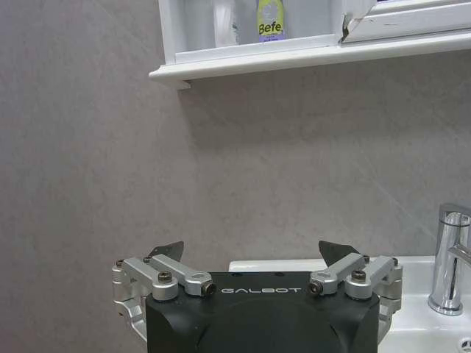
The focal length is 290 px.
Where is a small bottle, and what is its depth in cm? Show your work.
Position in the image: (270, 12)
Edges: (258, 21), (283, 19)
Apparent size = √((283 − 258)² + (21 − 19)²) = 25 px
Actual size ≈ 4.2 cm
Distance = focal length × actual size / apparent size = 290 × 4.2 / 25 = 48.7 cm
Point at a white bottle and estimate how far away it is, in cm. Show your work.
Position in the image: (226, 29)
Edges: (214, 23), (235, 22)
Apparent size = √((235 − 214)² + (23 − 22)²) = 21 px
Actual size ≈ 3.5 cm
Distance = focal length × actual size / apparent size = 290 × 3.5 / 21 = 48.3 cm
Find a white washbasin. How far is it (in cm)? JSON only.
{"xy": [419, 330], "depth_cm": 47.0}
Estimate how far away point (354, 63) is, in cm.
52.1
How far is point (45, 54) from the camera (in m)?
0.599
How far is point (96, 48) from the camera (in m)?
0.582
